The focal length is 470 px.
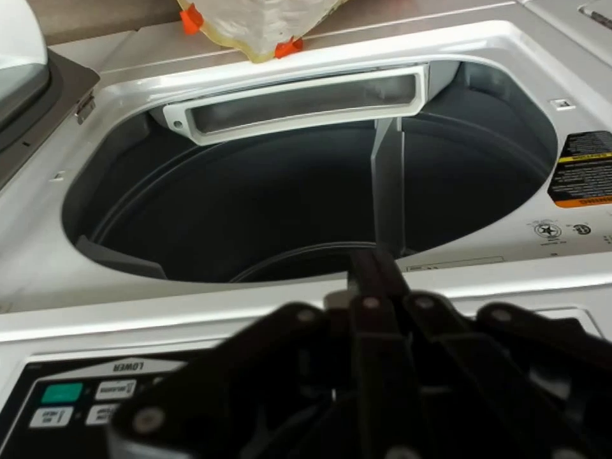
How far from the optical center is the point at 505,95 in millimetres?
611

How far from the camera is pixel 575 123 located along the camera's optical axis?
18.32 inches

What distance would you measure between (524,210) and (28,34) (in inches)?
24.63

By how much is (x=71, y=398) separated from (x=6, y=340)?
0.09 metres

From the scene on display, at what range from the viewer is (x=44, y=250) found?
43.2 cm

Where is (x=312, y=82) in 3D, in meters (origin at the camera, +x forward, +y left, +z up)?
(0.715, -0.009, 0.224)

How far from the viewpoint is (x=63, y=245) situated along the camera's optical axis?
0.44 meters

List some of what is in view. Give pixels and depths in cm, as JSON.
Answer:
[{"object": "control panel", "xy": [85, 403], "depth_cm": 27.0}]

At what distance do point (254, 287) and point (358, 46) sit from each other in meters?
0.49

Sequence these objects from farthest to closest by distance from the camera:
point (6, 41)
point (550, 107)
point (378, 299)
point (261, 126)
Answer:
1. point (261, 126)
2. point (6, 41)
3. point (550, 107)
4. point (378, 299)

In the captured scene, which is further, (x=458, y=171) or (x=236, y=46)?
(x=458, y=171)

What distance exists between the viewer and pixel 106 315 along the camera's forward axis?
32.2cm

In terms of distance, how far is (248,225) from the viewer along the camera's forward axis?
3.312 feet

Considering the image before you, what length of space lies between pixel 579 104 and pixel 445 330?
0.47 metres

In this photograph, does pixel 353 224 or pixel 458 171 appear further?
pixel 353 224

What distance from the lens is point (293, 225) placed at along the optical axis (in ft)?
3.44

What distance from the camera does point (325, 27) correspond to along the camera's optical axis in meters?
0.79

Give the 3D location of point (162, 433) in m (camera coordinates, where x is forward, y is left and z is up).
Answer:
(0.081, 0.025, -0.036)
